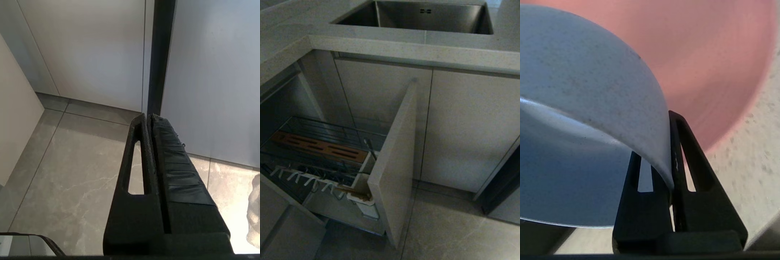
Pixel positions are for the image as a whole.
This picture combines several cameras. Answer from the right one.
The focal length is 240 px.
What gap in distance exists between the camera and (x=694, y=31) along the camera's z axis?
7.46 inches

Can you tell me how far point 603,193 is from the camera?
6.39 inches

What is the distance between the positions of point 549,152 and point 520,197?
0.035 metres

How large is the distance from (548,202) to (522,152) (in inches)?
1.57

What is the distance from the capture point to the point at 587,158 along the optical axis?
0.565ft

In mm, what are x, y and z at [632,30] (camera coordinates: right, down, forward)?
(-15, -85, 202)

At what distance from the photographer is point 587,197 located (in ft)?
0.530

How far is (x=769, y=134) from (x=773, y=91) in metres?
0.033

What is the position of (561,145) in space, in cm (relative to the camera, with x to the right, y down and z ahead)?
(-6.6, 1.2, 17.1)

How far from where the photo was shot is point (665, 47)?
0.197 m

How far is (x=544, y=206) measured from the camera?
0.506 feet

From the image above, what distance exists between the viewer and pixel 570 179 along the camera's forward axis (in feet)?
0.545

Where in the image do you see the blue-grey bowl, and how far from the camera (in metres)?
[527, 119], 0.160 metres

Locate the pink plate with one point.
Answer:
(704, 65)

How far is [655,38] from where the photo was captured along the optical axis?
19.8 centimetres

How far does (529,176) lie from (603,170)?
0.166ft
